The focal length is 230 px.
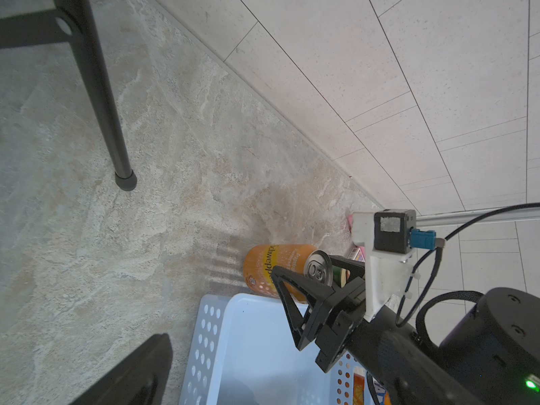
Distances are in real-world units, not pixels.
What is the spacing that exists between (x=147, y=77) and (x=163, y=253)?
0.631 ft

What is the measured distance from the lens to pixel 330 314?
0.196 metres

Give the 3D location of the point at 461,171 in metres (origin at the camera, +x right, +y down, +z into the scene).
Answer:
(0.454, -0.067, 0.525)

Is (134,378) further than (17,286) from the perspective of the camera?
No

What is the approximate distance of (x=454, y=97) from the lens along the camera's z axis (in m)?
0.363

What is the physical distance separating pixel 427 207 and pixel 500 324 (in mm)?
681

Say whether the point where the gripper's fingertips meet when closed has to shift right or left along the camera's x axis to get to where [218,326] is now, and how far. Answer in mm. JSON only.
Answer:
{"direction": "left", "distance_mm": 51}

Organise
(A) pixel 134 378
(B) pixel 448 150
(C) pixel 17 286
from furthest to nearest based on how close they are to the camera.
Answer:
(B) pixel 448 150 > (C) pixel 17 286 > (A) pixel 134 378

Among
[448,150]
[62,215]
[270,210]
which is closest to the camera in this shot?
[62,215]

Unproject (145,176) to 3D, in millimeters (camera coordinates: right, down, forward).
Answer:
(-137, -26, 257)

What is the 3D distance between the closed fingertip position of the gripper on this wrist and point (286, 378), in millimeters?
330

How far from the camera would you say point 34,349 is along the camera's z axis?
0.181m

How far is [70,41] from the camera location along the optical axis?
0.112m

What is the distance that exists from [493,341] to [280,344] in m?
0.274

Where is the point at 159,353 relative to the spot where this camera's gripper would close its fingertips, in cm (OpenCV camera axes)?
(-4.3, -0.3, -1.1)

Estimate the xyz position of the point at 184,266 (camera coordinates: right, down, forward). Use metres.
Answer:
(-0.101, 0.072, 0.270)

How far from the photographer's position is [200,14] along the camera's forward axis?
0.322m

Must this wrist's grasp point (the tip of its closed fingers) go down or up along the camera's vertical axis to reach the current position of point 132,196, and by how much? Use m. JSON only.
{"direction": "up", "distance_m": 0.060}

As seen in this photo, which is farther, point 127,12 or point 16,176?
point 127,12

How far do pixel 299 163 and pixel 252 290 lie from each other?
24.1cm

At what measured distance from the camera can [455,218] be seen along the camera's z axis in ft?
2.324

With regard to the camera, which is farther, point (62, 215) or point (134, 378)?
point (62, 215)

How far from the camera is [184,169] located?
0.289 metres

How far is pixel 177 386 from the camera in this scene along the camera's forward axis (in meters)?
0.244

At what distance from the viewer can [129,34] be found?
0.269 meters

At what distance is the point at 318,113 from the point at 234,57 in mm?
176

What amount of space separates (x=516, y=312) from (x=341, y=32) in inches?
13.24
